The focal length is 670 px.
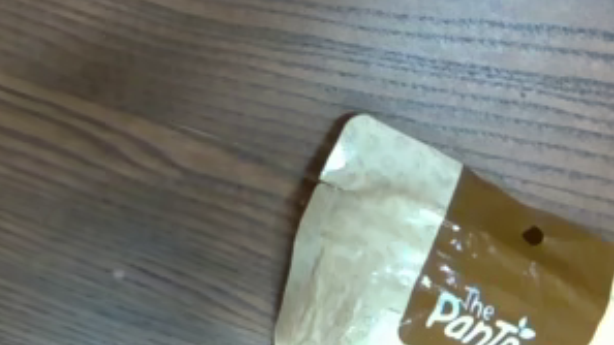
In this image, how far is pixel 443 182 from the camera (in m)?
0.237

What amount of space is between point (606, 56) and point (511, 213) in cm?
6.4

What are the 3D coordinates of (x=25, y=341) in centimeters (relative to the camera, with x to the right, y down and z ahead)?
(-11.3, 6.8, 25.7)

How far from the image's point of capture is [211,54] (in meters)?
0.238

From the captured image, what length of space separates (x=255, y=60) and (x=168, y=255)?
8.0 centimetres

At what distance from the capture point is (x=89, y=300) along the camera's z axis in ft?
0.837

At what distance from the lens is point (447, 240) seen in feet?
0.759

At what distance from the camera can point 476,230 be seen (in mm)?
235

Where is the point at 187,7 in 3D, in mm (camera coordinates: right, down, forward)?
(-43, -58, 235)

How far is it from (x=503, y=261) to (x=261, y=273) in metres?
0.087

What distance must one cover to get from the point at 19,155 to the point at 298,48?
0.111 metres

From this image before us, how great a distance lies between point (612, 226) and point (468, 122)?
0.067m

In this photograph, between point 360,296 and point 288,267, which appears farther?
point 288,267

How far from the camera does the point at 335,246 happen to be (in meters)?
0.232

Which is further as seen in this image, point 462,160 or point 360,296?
point 462,160

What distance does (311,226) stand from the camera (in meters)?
0.240

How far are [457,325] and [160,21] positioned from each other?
147mm

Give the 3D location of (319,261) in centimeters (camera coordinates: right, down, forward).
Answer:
(0.4, 3.1, 23.8)

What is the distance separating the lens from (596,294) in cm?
24.6

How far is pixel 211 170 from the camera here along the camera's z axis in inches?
9.72
